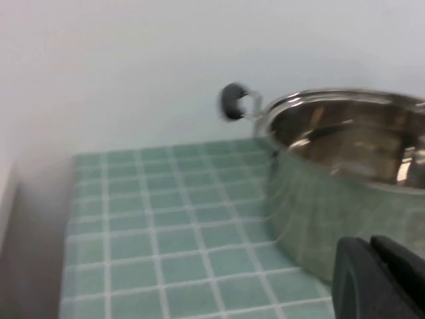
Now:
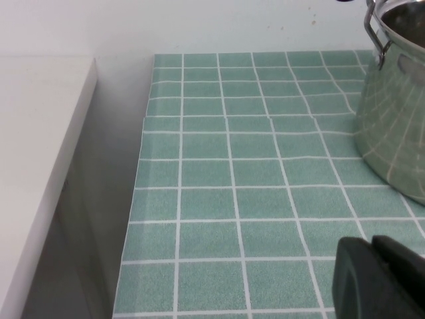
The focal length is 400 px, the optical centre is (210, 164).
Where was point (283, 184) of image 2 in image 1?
[208, 277]
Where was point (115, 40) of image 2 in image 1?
[34, 144]
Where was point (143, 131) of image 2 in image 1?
[67, 237]
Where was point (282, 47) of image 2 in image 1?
[198, 139]
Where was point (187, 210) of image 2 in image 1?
[117, 315]
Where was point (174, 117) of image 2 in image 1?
[99, 218]
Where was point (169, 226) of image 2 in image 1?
out of view
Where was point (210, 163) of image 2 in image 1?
[137, 263]
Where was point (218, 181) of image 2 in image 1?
[145, 282]
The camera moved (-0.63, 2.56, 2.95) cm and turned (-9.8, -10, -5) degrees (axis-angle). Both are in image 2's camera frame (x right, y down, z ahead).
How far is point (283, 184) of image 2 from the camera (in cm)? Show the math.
In image 1: (208, 277)
Lens distortion: small
With the camera's turn undone = (208, 277) rotated by (9.8, 10, 5) degrees = (271, 209)
Parallax in y = 209 - 184 = 25 px
Pixels from centre = 209 - 164 = 45 px
Depth = (focal length × move down - pixels from centre × move ahead) / parallax = (400 × 2.56 - 45 × 2.95) / 25 = (1024 - 132.75) / 25 = 891.25 / 25 = 35.6 cm
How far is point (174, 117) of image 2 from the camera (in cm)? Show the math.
In image 1: (99, 218)
Lens distortion: small
With the camera's turn undone = (99, 218) rotated by (9.8, 10, 5) degrees = (171, 142)
Parallax in y = 142 - 117 = 25 px
Pixels from centre = 142 - 164 = -22 px
Depth = (focal length × move down - pixels from centre × move ahead) / parallax = (400 × 2.56 - (-22) × 2.95) / 25 = (1024 - (-64.9)) / 25 = 1088.9 / 25 = 43.6 cm
